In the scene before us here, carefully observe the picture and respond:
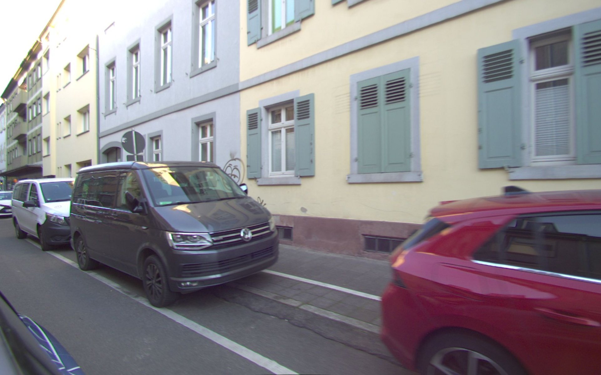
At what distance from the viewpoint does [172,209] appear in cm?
405

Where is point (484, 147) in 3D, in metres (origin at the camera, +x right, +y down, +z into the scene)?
(2.83, -0.58, 4.69)

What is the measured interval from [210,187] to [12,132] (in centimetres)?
4294

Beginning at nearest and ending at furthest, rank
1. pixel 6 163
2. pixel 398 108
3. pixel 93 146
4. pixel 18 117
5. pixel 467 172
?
pixel 467 172
pixel 398 108
pixel 93 146
pixel 18 117
pixel 6 163

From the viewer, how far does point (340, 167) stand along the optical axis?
6392mm

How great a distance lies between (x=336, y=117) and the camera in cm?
645

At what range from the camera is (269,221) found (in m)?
4.58

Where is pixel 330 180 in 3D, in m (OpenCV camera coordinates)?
(0.72, -0.11, 6.56)

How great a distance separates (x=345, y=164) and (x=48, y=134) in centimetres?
2404

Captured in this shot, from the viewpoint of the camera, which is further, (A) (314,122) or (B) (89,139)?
(B) (89,139)

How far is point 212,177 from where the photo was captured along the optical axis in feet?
16.5

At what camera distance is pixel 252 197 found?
513 cm

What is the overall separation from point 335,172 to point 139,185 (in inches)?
145

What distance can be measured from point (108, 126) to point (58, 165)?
359 inches

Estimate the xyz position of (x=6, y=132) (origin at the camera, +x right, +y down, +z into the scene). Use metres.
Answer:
(-34.58, -6.35, 37.36)

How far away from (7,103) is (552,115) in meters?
50.5

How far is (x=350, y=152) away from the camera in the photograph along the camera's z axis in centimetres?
625

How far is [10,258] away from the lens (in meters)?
7.08

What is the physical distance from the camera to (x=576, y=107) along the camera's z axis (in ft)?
13.7

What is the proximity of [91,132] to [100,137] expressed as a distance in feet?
3.55

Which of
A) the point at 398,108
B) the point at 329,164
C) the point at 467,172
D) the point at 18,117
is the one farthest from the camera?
the point at 18,117

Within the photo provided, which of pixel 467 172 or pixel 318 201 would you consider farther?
pixel 318 201

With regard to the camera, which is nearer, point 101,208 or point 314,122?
point 101,208
